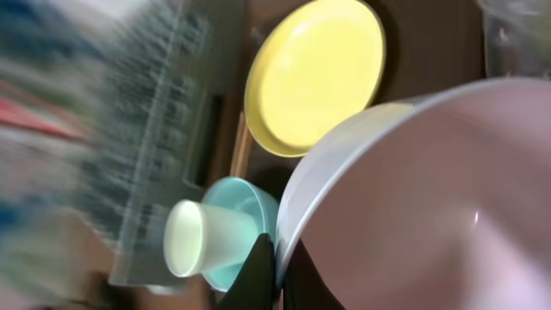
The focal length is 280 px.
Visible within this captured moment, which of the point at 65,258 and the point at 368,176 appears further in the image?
the point at 65,258

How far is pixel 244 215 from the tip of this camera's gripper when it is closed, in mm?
237

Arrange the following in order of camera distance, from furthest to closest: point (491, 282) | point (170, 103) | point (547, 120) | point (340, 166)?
point (170, 103) > point (491, 282) > point (547, 120) > point (340, 166)

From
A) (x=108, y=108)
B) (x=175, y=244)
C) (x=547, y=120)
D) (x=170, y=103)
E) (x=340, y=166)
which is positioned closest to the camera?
(x=340, y=166)

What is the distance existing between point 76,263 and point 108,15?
80.0 cm

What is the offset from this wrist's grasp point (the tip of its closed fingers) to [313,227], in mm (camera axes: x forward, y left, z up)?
(26, -18, 3)

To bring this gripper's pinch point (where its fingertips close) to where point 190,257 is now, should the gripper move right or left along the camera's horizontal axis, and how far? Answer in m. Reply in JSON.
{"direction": "left", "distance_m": 0.080}

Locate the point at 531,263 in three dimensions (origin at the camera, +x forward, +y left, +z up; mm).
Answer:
(117, -109, -47)

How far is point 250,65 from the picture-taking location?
413mm

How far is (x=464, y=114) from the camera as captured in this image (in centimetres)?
10.7

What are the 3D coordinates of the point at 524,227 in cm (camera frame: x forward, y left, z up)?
(11.9, -10.8, -3.2)

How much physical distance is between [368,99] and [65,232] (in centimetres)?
106.3

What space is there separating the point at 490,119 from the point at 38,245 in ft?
3.80

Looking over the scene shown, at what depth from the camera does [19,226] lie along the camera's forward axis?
0.83 m

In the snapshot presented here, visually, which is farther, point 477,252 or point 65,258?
point 65,258

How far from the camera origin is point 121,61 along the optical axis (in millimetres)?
706

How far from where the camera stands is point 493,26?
20.9cm

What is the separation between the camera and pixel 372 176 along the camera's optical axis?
4.97 inches

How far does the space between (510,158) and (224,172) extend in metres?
0.34

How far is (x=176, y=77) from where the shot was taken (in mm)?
396

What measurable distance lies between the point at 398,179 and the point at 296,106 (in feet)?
0.71

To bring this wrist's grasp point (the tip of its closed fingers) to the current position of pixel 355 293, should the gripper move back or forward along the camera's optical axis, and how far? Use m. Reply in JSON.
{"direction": "forward", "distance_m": 0.035}

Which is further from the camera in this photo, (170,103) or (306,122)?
(170,103)

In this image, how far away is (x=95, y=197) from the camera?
705 millimetres

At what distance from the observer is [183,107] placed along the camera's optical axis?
407 mm

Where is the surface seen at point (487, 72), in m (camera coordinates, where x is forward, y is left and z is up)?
(0.206, -0.160, 0.060)

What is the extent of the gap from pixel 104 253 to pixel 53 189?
39.0 cm
